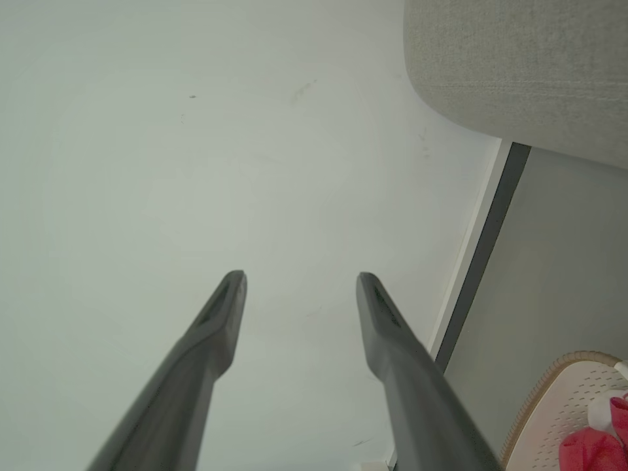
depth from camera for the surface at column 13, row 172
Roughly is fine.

49 cm

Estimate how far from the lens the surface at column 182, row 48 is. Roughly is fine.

47 cm

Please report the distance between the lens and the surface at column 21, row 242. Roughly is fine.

54 cm

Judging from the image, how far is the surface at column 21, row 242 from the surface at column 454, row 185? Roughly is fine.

80 cm

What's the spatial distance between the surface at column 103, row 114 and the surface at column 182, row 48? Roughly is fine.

16 cm

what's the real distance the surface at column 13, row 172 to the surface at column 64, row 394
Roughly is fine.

52 cm

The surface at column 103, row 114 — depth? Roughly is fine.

49 cm

